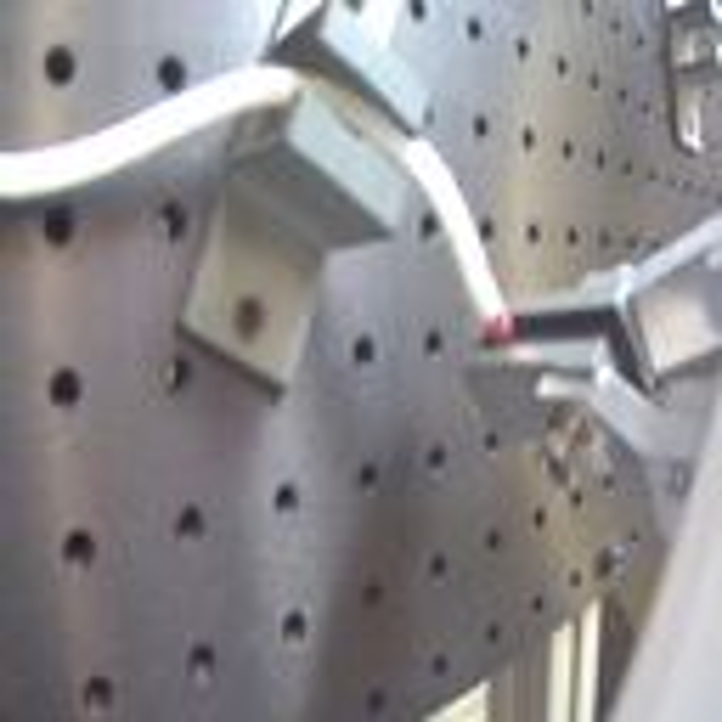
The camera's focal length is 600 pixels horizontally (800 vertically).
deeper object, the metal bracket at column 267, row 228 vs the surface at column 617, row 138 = surface at column 617, row 138
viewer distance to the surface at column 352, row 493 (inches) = 6
